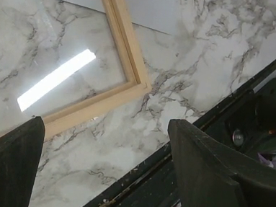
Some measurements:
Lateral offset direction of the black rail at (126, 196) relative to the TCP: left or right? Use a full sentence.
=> From the hand's current position, the black rail at (126, 196) is to the right.
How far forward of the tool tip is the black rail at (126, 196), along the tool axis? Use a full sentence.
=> Projected onto the approach axis, the distance from the fingertips to the black rail at (126, 196) comes to 1.9 inches.
